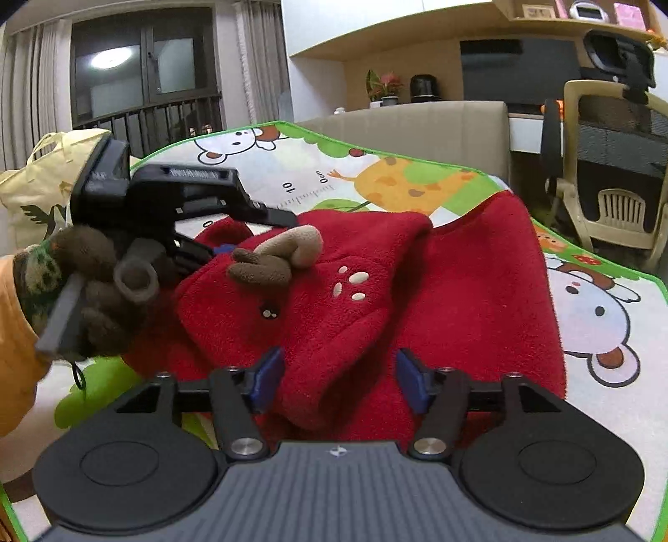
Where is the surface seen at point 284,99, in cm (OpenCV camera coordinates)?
(-46.8, -156.7, 232.3)

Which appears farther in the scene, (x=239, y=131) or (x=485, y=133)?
(x=485, y=133)

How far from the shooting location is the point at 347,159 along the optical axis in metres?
0.788

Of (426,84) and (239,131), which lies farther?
(426,84)

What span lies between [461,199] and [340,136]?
1.208 m

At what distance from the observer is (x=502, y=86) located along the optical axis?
1259 millimetres

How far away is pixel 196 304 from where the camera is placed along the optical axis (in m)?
0.169

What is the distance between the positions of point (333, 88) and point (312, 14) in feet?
2.164

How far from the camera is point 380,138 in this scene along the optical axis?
1.490m

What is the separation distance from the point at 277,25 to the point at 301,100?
1.212 meters

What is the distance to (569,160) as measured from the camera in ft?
2.316

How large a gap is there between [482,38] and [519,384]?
78.64 inches

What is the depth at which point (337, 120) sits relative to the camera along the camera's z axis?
5.388ft

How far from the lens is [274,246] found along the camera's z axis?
0.583 ft

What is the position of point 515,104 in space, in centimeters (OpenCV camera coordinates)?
(93.1, -94.0, 125.0)

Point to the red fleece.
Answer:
[417,292]

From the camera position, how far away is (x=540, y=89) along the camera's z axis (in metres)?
1.116

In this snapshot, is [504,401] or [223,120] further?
[223,120]
